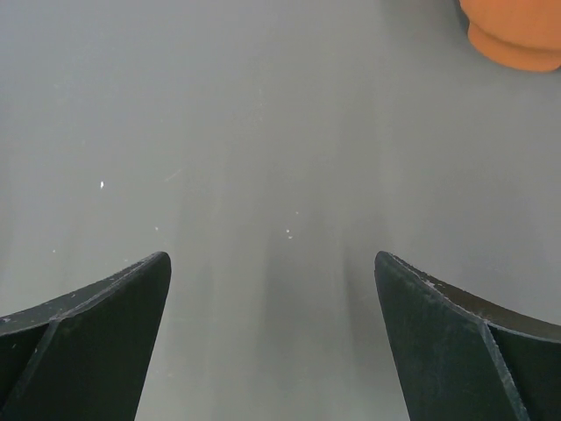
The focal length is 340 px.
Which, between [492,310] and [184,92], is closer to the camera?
[492,310]

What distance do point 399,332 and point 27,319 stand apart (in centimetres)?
11.1

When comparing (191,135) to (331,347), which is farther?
(191,135)

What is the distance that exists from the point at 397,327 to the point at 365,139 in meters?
0.168

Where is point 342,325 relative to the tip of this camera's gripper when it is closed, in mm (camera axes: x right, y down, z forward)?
(43, 51, 68)

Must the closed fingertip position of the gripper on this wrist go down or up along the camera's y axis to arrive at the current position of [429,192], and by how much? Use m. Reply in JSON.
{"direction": "up", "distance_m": 0.034}

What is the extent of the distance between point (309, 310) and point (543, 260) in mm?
144

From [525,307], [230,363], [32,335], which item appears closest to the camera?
[32,335]

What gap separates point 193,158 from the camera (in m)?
0.294

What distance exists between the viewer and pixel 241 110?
29.9 cm

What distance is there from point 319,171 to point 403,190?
6.2 cm

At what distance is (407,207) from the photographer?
23.3 centimetres

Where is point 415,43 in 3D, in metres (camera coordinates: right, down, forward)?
(0.111, -0.139, 0.278)

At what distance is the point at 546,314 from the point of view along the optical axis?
0.192 m

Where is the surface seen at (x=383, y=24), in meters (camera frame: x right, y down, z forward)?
(0.089, -0.162, 0.293)

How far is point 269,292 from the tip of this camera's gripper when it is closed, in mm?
94

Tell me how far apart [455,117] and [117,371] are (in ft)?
0.838

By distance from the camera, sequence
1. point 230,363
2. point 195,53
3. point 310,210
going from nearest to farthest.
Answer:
point 230,363 < point 310,210 < point 195,53

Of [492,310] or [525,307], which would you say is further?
[525,307]

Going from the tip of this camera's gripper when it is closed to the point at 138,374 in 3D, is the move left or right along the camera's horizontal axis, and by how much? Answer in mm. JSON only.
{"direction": "left", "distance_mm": 44}

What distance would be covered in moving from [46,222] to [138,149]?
0.353ft

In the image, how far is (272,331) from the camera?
0.227m

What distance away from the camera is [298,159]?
0.267 meters

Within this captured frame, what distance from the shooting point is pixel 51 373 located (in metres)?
0.070

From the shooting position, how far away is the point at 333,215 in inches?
9.62

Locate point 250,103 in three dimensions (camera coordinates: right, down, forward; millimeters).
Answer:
(-26, -96, 299)

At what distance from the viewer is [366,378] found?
204 millimetres
